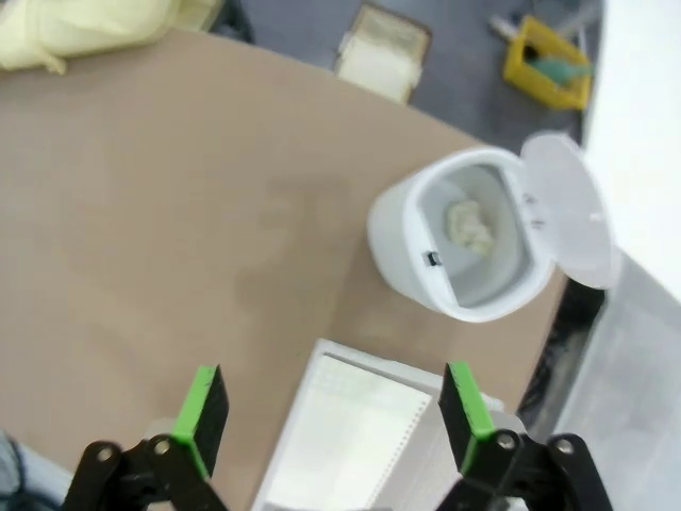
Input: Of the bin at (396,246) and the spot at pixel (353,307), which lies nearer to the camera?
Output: The bin at (396,246)
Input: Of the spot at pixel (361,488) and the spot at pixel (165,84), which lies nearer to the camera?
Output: The spot at pixel (165,84)
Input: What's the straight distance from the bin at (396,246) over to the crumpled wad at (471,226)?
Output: 5.2 inches
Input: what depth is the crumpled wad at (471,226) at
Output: 15.7 inches
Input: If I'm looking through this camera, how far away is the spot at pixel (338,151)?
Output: 15.9 inches
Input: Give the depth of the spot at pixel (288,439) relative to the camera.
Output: 16.2 inches
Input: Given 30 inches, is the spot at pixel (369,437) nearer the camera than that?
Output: Yes
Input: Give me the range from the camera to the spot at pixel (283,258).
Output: 15.9 inches
